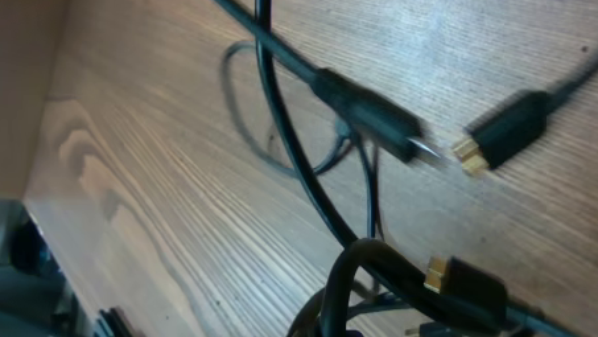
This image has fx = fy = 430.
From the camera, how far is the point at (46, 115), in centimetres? From the viewpoint of this photo, the point at (46, 115) is 75.9 centimetres away.
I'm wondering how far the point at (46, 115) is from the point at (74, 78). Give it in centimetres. The distance of the point at (74, 78) from the point at (46, 115) is about 12.1 centimetres.
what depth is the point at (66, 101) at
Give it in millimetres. The point at (66, 101) appears at a camera distance of 704 millimetres.
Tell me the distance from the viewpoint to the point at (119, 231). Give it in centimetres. Looking through the camera, the point at (119, 231) is about 55.0 centimetres away.
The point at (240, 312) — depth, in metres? The camera is separated from the point at (240, 312) by 0.382 metres.
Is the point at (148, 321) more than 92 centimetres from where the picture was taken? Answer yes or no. No
